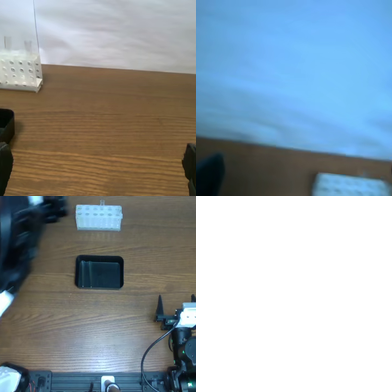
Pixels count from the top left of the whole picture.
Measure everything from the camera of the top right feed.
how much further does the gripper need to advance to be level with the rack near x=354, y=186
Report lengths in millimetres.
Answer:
225 mm or so.
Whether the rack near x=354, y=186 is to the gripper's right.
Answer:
Yes.
